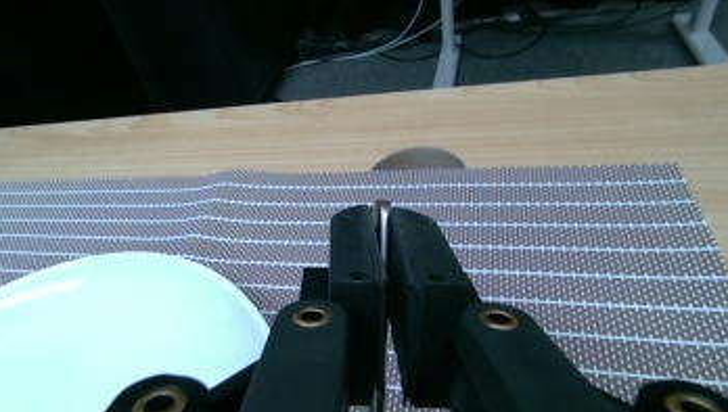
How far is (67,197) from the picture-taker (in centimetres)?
27.8

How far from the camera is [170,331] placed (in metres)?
0.176

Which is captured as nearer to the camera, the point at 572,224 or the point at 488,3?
the point at 572,224

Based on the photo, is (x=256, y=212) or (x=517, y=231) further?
(x=256, y=212)

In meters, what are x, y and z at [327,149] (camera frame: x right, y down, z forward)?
(-0.022, -0.033, 0.263)

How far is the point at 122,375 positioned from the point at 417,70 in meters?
1.574

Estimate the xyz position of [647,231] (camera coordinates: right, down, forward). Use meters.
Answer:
(0.109, 0.010, 0.180)

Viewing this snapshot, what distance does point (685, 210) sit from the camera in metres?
0.185

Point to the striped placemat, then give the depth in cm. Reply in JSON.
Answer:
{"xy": [567, 247], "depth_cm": 18.1}

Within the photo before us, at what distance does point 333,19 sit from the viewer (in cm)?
188.5

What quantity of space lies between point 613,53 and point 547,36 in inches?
9.38

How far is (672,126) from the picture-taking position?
22.4 cm

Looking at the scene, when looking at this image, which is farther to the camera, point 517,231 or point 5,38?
point 5,38

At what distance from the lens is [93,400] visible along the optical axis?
163mm

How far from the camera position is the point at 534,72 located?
145.6 centimetres

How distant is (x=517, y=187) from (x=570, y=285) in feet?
0.186

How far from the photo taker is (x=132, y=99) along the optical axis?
1273 millimetres

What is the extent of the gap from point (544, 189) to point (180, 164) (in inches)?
8.30
